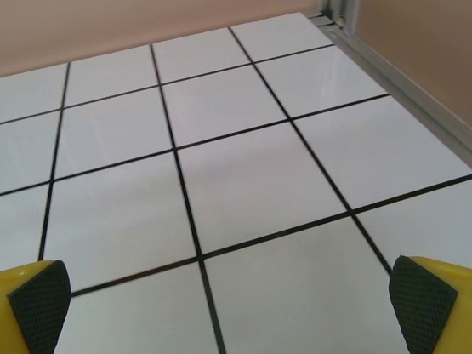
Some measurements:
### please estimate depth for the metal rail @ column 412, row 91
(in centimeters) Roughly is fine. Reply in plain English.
The picture puts the metal rail @ column 412, row 91 at a depth of 30cm.

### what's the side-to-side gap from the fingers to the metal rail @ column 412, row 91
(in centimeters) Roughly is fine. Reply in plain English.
To be in line with the metal rail @ column 412, row 91, the fingertips should slide 17cm to the right.

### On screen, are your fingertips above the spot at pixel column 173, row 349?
Yes.

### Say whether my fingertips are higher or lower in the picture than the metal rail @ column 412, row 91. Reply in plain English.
The fingertips are lower in the picture.

